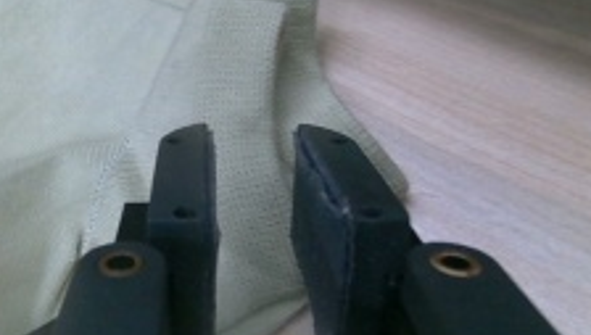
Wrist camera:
Q1. What distance separates the ribbed cuff located at (238, 85) from the camera, in centimetres?
A1. Depth: 11.3cm.

Q2. What distance separates the spot at (573, 262) from the camera, in centimetres?
A2. Depth: 11.6cm.

Q3. What distance separates the spot at (204, 69) from the camera, in centimetres?
A3. Depth: 11.9cm.

Q4. What distance separates the spot at (257, 19) from the camera, in centimetres?
A4. Depth: 12.2cm.

Q5. What distance separates the spot at (141, 138) from the camera, in centimetres?
A5. Depth: 12.4cm.

